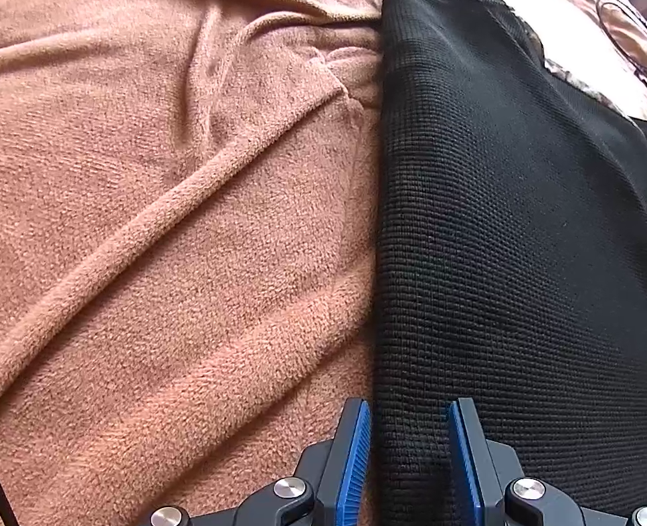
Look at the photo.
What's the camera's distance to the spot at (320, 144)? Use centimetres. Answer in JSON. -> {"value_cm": 16.4}
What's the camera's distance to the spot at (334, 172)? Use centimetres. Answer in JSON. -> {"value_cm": 16.1}
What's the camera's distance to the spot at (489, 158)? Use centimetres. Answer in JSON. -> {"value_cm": 15.8}
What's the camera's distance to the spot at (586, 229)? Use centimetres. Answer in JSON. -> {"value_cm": 17.1}
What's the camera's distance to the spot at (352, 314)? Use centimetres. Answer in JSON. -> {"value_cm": 13.3}
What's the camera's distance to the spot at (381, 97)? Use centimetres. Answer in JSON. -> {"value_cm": 18.8}
